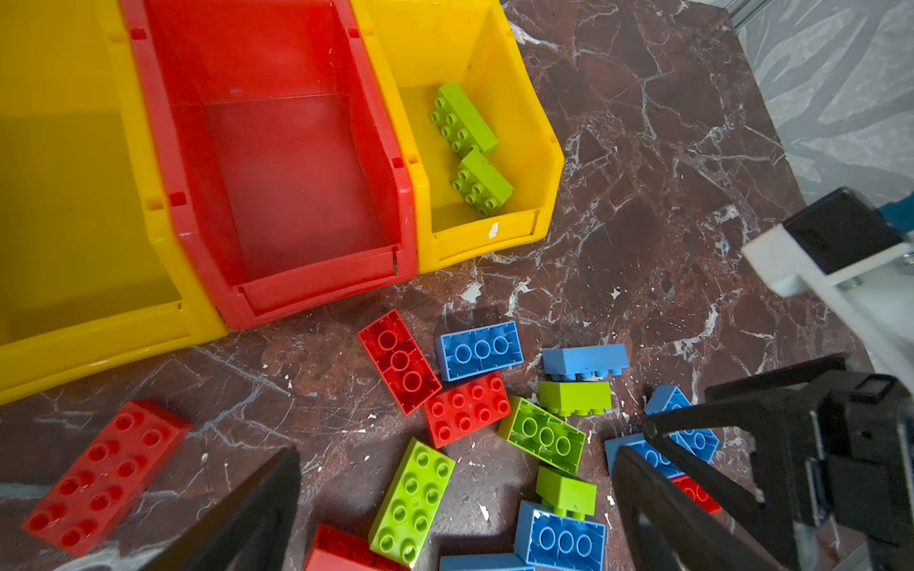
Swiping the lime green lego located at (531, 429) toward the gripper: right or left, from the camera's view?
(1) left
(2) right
1
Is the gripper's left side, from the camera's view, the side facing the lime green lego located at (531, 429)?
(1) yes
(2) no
2
